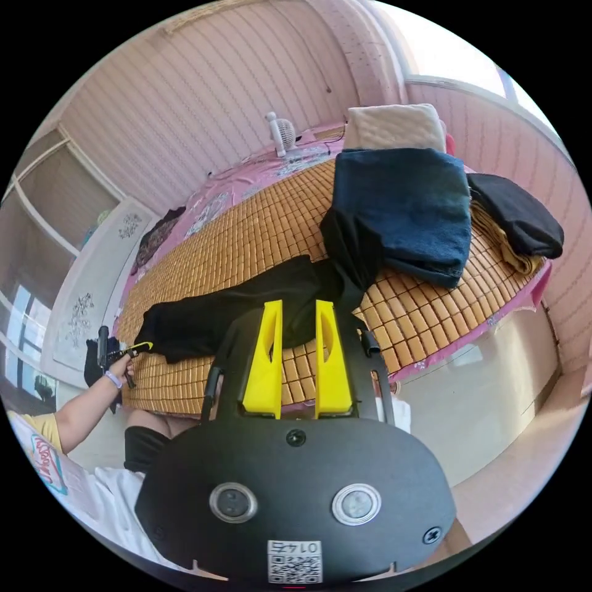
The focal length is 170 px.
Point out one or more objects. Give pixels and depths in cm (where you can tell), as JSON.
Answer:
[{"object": "pants", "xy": [259, 302]}, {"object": "dark folded garment", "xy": [518, 216]}, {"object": "small fan", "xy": [282, 133]}, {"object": "cream pillow", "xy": [394, 126]}, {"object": "folded blue jeans", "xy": [407, 209], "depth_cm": 26.9}]

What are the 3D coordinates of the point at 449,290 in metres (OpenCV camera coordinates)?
(0.286, -0.020, 0.250)

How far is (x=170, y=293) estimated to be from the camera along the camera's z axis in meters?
0.612

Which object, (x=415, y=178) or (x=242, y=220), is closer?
(x=415, y=178)

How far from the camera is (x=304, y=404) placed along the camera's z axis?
0.284 m

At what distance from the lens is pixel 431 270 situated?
24.6 centimetres

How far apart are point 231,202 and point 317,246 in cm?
65.9

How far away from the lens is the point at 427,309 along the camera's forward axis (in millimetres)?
256

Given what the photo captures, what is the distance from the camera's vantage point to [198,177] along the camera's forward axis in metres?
1.354

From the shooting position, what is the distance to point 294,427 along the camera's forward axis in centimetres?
4.6

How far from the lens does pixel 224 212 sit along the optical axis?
748 millimetres

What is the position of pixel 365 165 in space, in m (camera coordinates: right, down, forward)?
(0.143, -0.280, 0.277)

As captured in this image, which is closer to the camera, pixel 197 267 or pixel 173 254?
pixel 197 267

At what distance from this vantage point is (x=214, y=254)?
59.4 cm

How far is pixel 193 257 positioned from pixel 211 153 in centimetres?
141.5

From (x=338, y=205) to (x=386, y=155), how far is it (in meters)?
0.153

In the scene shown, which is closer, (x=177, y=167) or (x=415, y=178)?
(x=415, y=178)

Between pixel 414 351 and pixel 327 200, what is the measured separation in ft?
1.578
